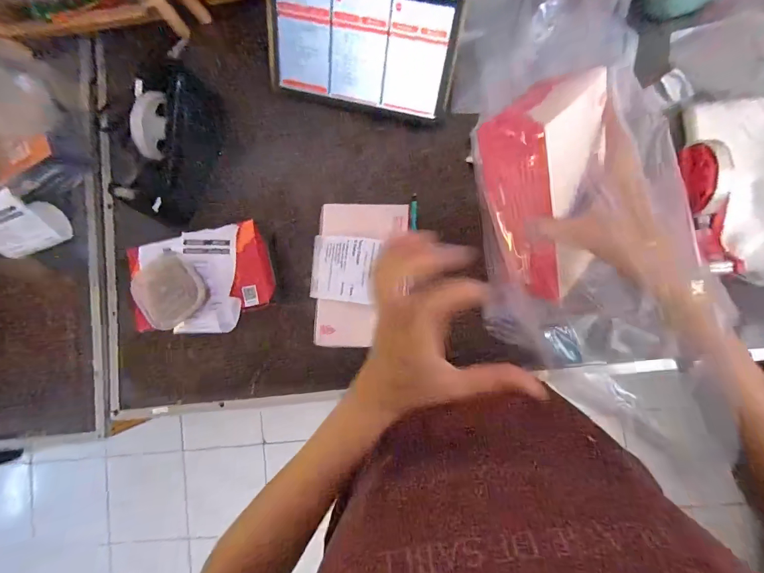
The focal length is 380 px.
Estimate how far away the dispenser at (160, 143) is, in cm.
51.5
